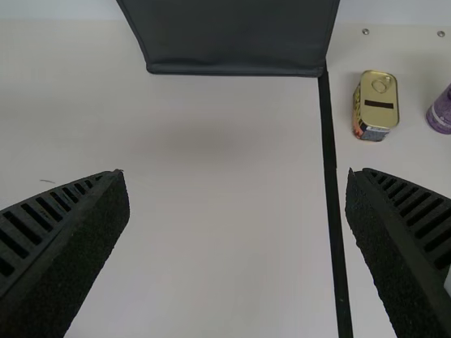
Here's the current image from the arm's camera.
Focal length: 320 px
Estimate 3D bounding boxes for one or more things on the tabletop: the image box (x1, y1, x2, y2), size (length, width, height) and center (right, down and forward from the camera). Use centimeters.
1. gold rectangular can: [353, 71, 399, 142], [10.1, 6.1, 4.9], [22.1, -9.0, 46.1] cm

